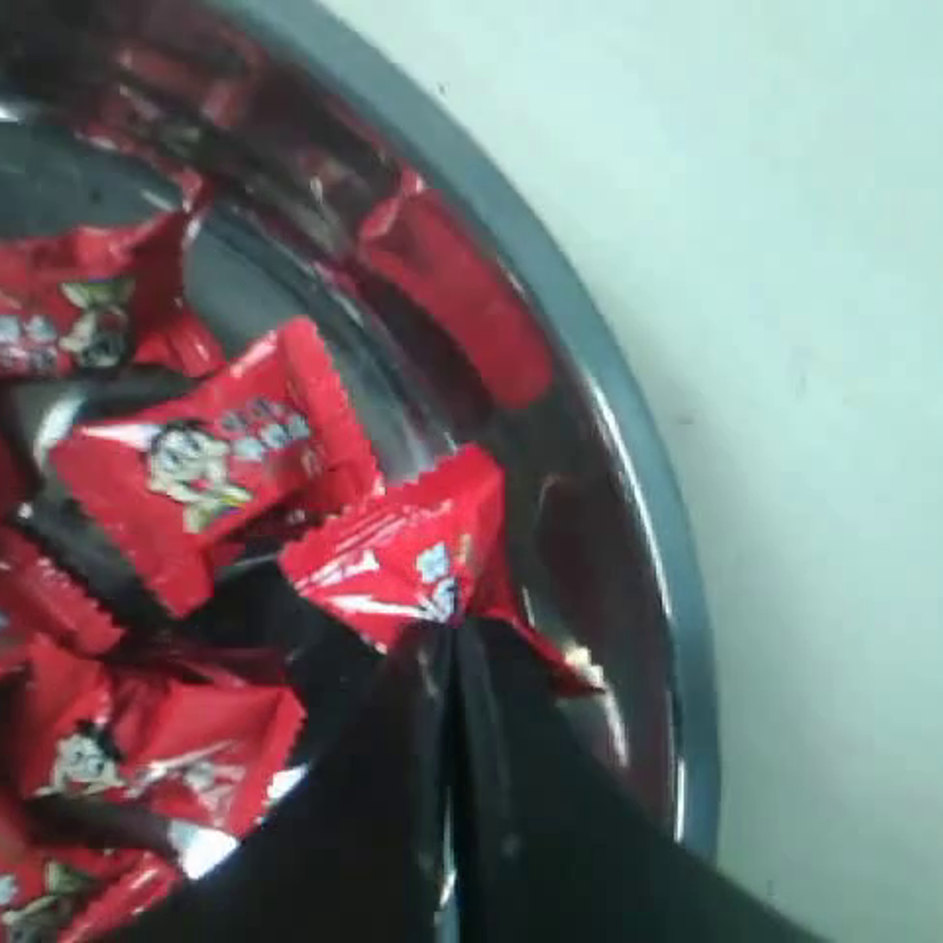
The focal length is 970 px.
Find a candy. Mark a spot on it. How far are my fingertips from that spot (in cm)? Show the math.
Where the fingertips would meet: at (459, 687), depth ≈ 12.0 cm
Candy: at (171, 476), depth ≈ 14.5 cm
Ahead = object depth - fingertip depth = 14.5 - 12.0 = 2.5 cm
Right of the fingertips ≈ -4.3 cm
Down from the fingertips ≈ -2.5 cm
Total distance = √(ahead² + right² + down²) = √(2.5² + (-4.3)² + (-2.5)²) = 5.6 cm
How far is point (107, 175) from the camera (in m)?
0.152
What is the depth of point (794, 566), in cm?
18.5
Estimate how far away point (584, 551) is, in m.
0.153
